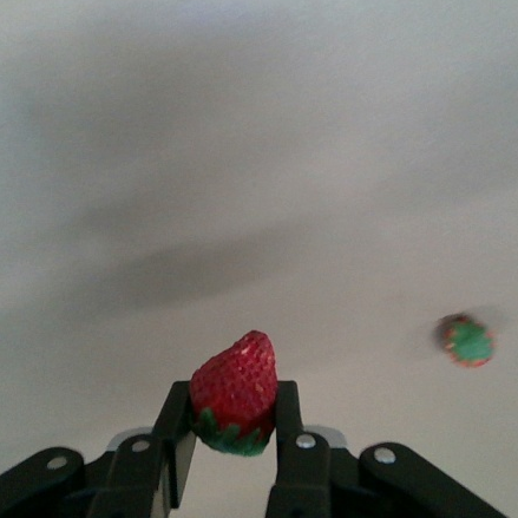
width of the held strawberry? Reply in plain English.
A grasp on the held strawberry requires a jaw opening of about 2.8 cm.
